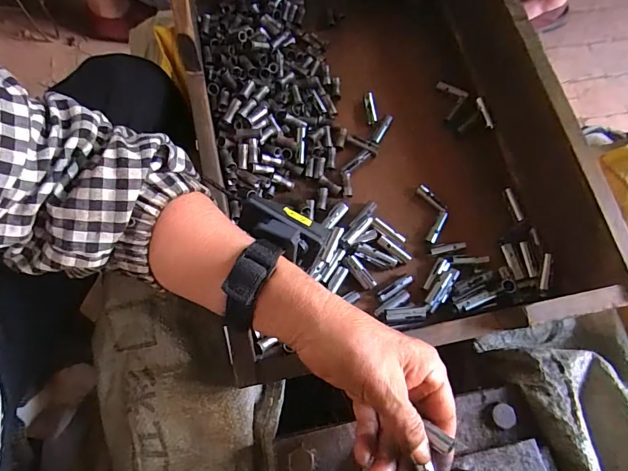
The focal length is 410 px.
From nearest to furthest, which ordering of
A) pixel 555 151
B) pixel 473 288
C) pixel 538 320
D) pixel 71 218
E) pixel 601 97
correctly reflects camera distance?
pixel 71 218
pixel 538 320
pixel 473 288
pixel 555 151
pixel 601 97

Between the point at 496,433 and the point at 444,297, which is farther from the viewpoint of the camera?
the point at 444,297

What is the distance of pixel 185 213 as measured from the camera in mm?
290

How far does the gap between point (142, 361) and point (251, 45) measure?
33.7 cm

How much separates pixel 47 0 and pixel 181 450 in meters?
1.131

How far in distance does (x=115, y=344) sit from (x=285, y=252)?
201 millimetres

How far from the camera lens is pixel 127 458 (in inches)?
14.24

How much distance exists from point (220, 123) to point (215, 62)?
7.2 centimetres

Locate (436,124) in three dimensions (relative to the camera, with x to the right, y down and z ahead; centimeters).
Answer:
(14.0, -12.7, 47.2)

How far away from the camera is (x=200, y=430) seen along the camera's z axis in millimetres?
338

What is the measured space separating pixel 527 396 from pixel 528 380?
1.3 centimetres

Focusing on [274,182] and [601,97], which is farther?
[601,97]

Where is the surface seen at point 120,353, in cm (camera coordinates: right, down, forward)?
(-18.2, 11.1, 37.9)

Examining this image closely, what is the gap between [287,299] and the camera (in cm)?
27.1

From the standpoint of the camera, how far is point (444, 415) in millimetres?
271

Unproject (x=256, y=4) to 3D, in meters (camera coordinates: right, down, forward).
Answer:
(-0.066, -0.266, 0.472)

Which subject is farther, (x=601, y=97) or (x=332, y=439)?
(x=601, y=97)

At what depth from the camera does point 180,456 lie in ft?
1.090

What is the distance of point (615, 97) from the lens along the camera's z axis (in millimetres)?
1045

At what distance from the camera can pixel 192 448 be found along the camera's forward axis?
0.335m

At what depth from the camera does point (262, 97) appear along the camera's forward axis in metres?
0.427

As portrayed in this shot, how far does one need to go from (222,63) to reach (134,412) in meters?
0.348

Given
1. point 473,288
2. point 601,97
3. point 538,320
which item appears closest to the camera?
point 538,320
